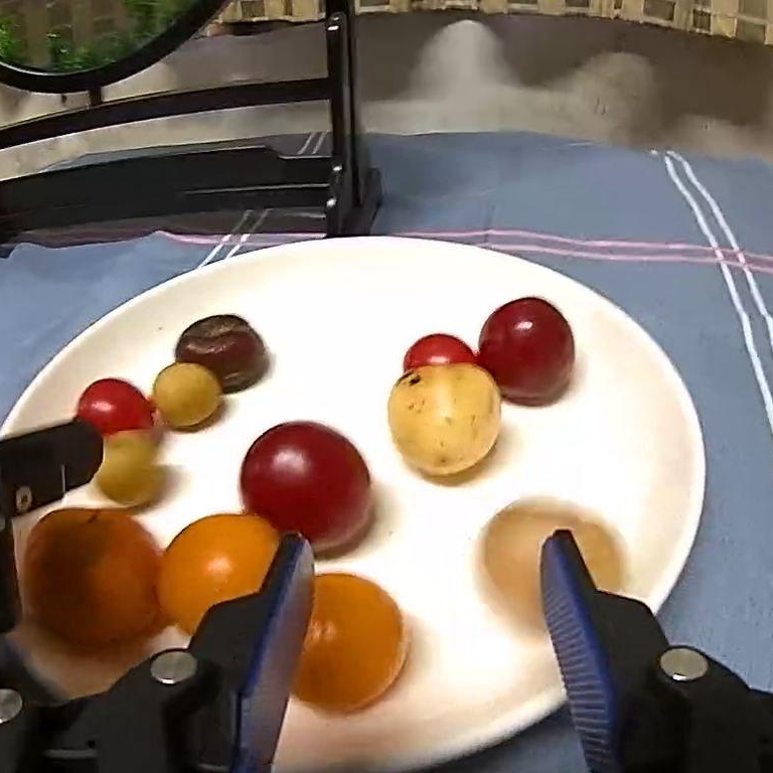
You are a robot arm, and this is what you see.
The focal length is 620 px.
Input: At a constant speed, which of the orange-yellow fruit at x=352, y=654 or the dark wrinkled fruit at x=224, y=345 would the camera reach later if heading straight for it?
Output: The dark wrinkled fruit.
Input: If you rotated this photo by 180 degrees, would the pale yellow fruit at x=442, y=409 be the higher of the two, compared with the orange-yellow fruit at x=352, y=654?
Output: No.
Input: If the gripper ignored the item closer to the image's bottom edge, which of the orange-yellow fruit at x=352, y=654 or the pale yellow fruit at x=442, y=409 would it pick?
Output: The pale yellow fruit.
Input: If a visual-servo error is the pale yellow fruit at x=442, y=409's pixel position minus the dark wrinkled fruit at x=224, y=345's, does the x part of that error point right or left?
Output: Right.
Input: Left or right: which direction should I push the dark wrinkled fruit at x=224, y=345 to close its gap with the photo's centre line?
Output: Right.
